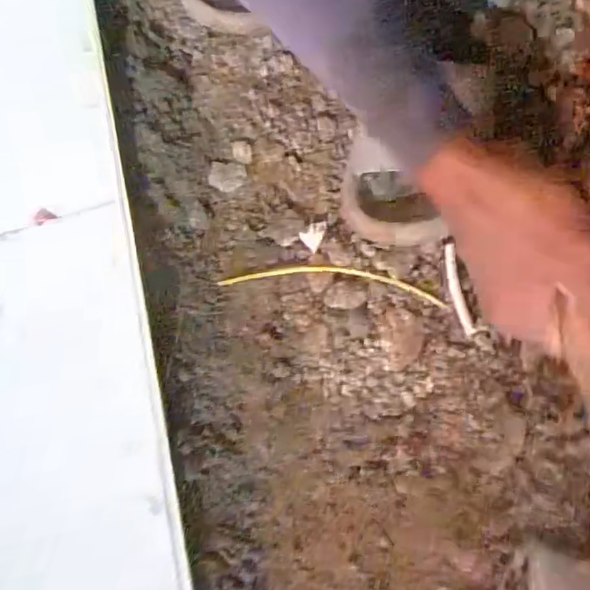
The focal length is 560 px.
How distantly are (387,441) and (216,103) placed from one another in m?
0.34

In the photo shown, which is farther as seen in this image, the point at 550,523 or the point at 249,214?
the point at 249,214

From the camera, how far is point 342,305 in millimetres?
454

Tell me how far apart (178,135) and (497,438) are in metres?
0.37

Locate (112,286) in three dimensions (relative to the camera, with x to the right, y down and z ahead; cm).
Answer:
(-19.6, -1.0, 61.4)

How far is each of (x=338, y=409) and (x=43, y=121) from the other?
1.169 ft

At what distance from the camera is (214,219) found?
0.50 m

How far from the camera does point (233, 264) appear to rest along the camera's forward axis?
0.49 meters

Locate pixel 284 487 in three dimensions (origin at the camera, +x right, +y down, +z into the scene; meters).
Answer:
(-0.007, 0.144, 0.428)

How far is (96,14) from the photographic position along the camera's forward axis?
53.8 centimetres

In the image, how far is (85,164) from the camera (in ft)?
1.88

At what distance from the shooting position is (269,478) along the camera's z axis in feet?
1.41

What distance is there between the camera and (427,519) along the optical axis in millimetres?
406

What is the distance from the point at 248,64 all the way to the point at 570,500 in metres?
0.47

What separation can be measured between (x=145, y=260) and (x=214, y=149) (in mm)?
126

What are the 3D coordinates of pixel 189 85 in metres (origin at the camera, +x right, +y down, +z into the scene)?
(-0.101, -0.200, 0.529)

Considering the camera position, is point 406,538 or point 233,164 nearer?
point 406,538

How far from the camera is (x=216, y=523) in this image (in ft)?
1.37

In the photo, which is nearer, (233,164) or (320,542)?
(320,542)

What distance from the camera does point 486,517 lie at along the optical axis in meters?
0.40

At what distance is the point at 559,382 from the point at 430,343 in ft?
0.34
